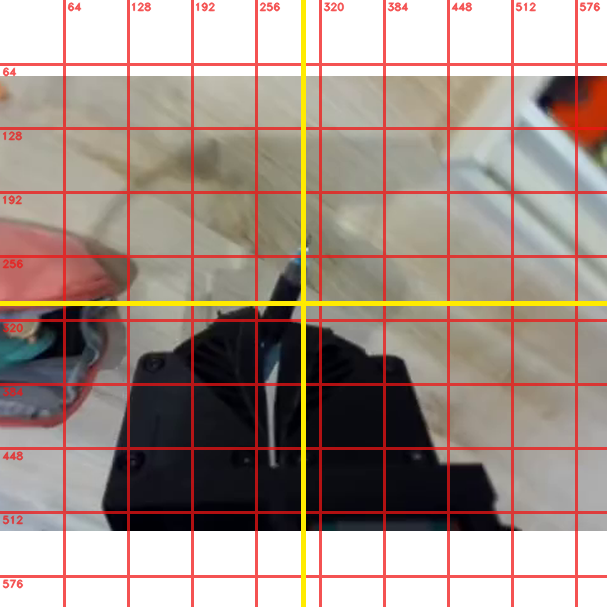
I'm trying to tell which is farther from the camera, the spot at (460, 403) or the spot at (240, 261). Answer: The spot at (460, 403).
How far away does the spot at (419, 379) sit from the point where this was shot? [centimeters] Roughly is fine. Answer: Around 35 cm.
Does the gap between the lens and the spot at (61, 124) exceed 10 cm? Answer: Yes.
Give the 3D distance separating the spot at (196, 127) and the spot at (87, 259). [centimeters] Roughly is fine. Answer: Around 10 cm.
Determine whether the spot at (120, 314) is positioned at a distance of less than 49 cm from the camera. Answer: Yes.
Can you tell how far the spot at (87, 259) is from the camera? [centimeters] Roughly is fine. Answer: Around 26 cm.
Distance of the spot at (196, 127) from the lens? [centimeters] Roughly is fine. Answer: Around 27 cm.
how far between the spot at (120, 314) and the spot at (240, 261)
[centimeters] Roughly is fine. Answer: Around 8 cm.
